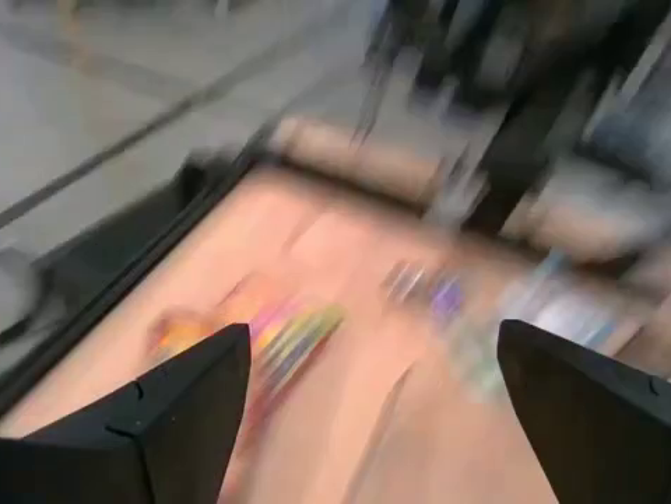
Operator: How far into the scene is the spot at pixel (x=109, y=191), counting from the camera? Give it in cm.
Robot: 193.9 cm
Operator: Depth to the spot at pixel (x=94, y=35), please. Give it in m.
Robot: 3.204 m
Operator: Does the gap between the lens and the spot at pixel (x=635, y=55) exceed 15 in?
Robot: Nope
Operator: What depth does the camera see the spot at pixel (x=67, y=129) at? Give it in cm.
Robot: 223.3 cm
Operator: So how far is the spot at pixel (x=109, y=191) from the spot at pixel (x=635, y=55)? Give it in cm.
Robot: 205.7 cm
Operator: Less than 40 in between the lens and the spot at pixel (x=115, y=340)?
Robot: Yep
